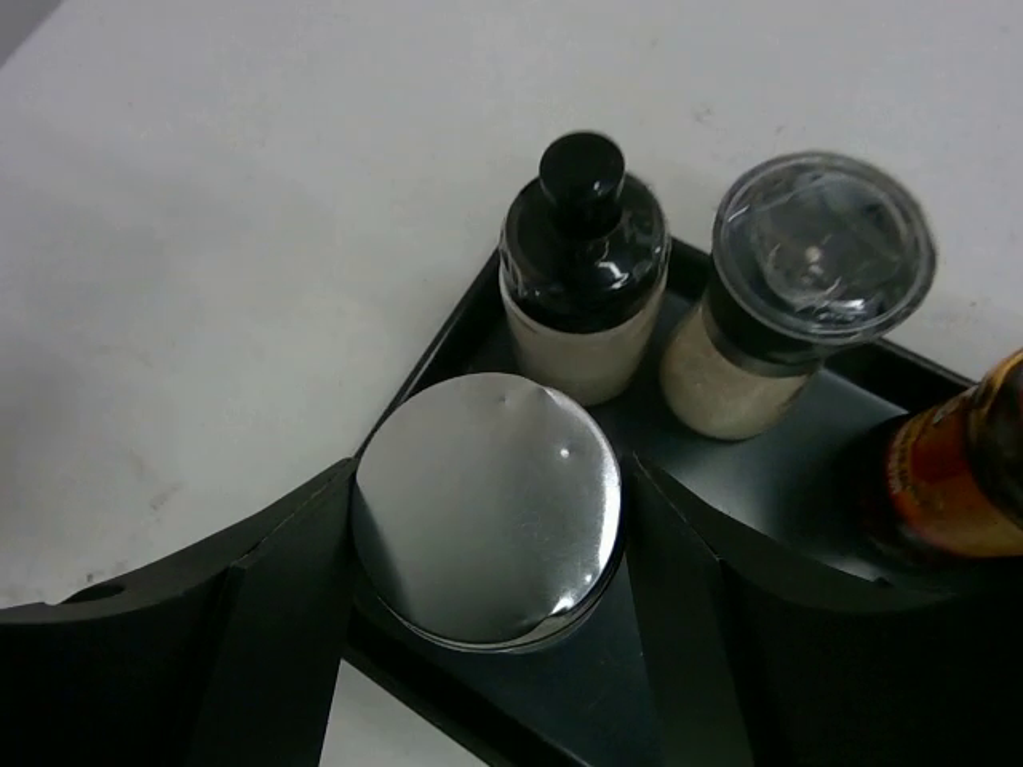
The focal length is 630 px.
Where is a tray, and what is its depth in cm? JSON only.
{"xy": [569, 703], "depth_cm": 26.8}
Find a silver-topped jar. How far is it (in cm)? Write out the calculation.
Location: (488, 496)
Opposite edges: (486, 374), (486, 651)
Size in the image = 651 − 374 = 277 px
Actual size ≈ 6.0 cm
Depth = focal length × actual size ÷ size in the image = 630 × 6.0 ÷ 277 = 13.6 cm
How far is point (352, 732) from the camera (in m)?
0.272
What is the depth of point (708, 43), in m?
0.368
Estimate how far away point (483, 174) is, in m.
0.353
